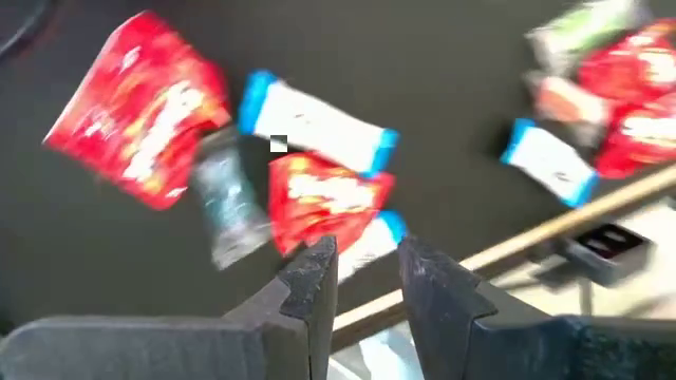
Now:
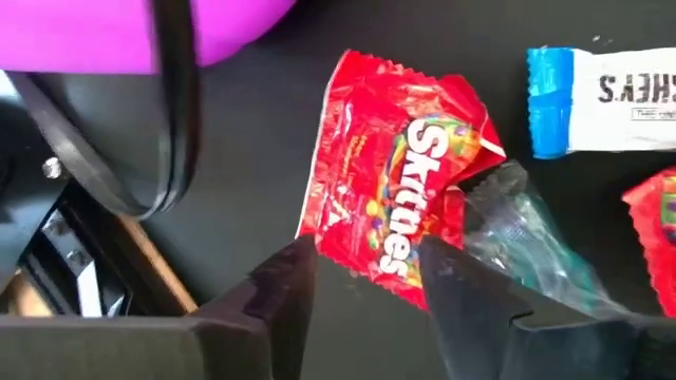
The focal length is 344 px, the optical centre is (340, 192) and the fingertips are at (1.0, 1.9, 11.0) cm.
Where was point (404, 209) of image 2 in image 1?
[154, 137]
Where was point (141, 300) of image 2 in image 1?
out of view
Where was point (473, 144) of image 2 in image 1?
[214, 109]
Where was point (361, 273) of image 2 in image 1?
[108, 175]
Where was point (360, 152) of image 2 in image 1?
[133, 89]
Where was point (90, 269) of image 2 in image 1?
out of view
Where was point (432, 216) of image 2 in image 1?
[174, 146]
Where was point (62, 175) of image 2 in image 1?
out of view
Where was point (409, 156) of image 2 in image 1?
[168, 104]
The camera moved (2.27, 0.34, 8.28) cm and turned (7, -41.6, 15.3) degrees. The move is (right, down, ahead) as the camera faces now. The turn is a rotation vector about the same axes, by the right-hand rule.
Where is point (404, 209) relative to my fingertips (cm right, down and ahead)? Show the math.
Same point in image 1: (154, 137)
Lens distortion: small, but the shift is too small to rely on once the turn is undone
Depth by eye ≈ 12.9 cm
Right of the camera = (x - centre x) × depth / focal length = (404 - 340) × 12.9 / 344 = 2.4 cm
Down from the camera = (y - centre y) × depth / focal length = (209 - 192) × 12.9 / 344 = 0.6 cm
From the fingertips = (right, down, depth) - fingertips = (2.4, 0.6, 12.9) - (1.0, 1.9, 11.0) = (1.4, -1.3, 1.9) cm
Is that point where the fingertips would close? no
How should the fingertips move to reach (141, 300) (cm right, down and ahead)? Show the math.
Same point in image 1: out of view, so can't triangulate
Depth by eye ≈ 19.0 cm
Right of the camera ≈ -11.2 cm
Down from the camera ≈ 6.0 cm
From the fingertips = (right, down, depth) - fingertips = (-11.2, 6.0, 19.0) - (1.0, 1.9, 11.0) = (-12.2, 4.1, 8.0) cm
Is that point where the fingertips would close? no
